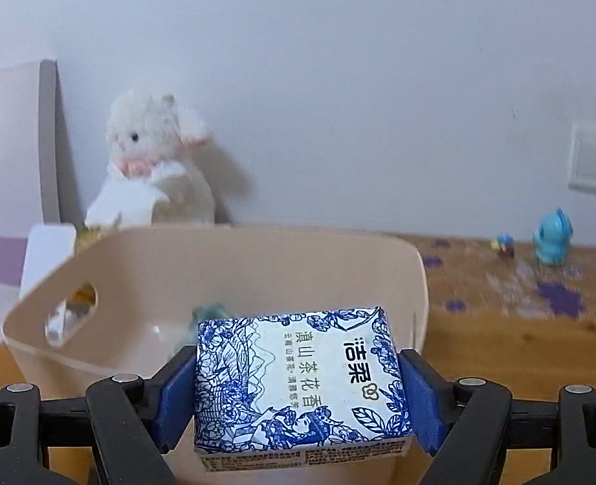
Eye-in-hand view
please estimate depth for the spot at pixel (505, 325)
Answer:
472 mm
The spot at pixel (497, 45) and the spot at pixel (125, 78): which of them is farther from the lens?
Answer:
the spot at pixel (125, 78)
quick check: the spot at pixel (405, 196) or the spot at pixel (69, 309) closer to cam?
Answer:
the spot at pixel (69, 309)
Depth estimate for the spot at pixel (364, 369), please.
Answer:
128 mm
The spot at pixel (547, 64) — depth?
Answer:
536 mm
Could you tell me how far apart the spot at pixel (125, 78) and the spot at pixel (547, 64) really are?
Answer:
607 mm
